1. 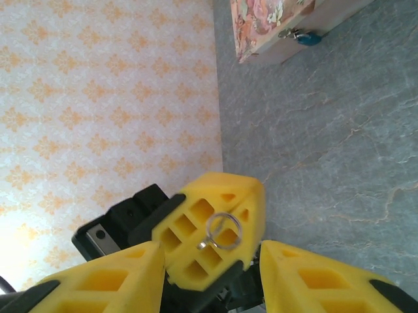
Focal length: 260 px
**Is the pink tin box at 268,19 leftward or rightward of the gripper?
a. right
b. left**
a

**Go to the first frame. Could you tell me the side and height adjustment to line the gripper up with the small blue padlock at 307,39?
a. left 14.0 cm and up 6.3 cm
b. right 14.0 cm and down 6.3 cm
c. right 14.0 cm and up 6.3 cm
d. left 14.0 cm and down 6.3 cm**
c

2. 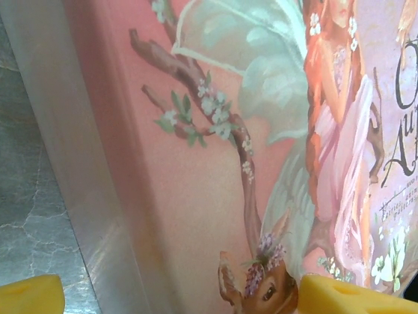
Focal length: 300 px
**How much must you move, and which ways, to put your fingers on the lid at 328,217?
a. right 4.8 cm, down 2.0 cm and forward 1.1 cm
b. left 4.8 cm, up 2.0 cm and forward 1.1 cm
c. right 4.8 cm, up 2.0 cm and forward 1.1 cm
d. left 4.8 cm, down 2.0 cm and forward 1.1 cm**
c

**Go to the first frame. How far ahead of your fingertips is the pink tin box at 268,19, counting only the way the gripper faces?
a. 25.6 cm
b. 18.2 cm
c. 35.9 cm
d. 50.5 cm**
c

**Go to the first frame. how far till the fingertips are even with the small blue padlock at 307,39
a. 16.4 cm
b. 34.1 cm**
b

